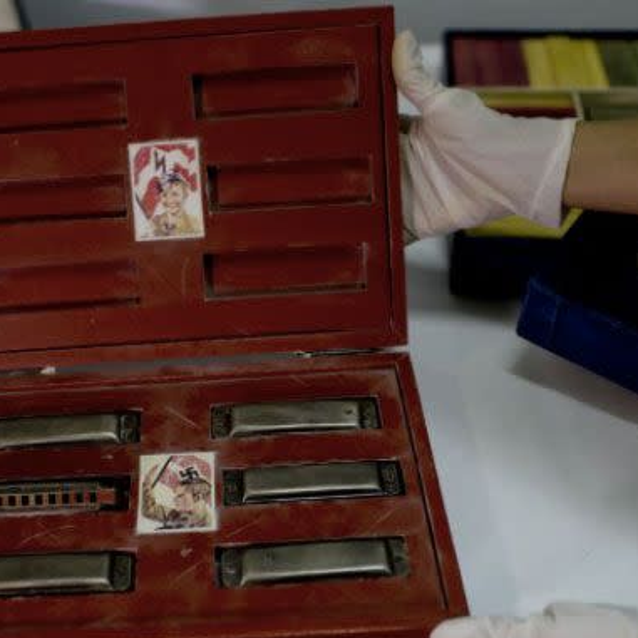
### How wide does the hand have to open to take the white latex glove at pixel (473, 156) in centimetres?
9.6 cm

### From this vantage point, how far off is the box lid at pixel (166, 190) in centimetres?
95.6 cm

### How much distance separates the camera from the red wooden box at pixel (169, 335) in centimetres?
97.7 cm

